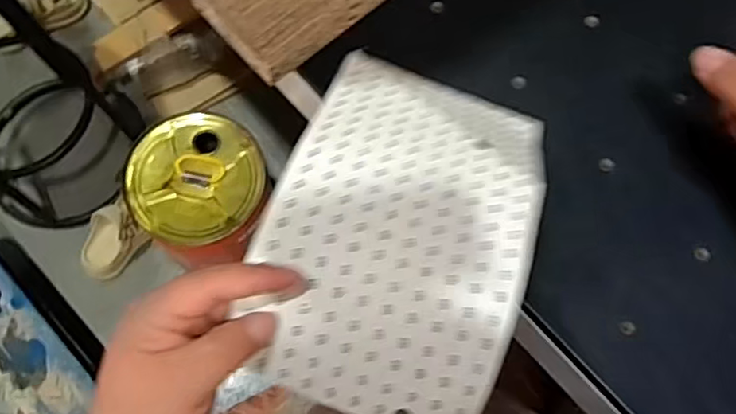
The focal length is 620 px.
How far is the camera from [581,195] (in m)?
0.41

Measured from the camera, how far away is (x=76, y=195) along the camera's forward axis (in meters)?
1.38

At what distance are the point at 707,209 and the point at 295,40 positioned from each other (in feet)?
0.97

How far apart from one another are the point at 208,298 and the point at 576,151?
26.7 cm

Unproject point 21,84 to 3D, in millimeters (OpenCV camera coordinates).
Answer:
(-845, -298, 1492)

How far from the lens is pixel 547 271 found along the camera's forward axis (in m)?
0.40

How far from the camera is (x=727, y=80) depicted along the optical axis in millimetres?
354

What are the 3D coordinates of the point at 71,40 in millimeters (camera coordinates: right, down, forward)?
(-719, -403, 1487)

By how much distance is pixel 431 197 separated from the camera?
0.34 meters

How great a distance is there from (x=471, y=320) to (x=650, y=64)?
26.2cm

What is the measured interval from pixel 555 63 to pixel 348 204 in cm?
21.2

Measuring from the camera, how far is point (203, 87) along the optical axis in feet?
4.61

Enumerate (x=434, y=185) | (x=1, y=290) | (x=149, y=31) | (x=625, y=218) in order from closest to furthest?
(x=434, y=185)
(x=625, y=218)
(x=1, y=290)
(x=149, y=31)

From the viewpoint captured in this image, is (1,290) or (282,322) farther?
(1,290)

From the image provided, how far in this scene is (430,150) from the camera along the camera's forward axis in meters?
0.36

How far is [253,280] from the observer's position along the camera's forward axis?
28.9cm

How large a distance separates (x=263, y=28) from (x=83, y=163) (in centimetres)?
113.0

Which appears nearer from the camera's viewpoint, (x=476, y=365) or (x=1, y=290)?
(x=476, y=365)

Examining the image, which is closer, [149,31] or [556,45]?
[556,45]

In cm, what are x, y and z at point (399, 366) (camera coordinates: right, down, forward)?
(1.5, 8.0, 30.6)

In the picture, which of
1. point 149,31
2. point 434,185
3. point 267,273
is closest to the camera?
point 267,273

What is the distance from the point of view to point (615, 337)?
38.8 cm

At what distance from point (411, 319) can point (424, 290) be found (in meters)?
0.02
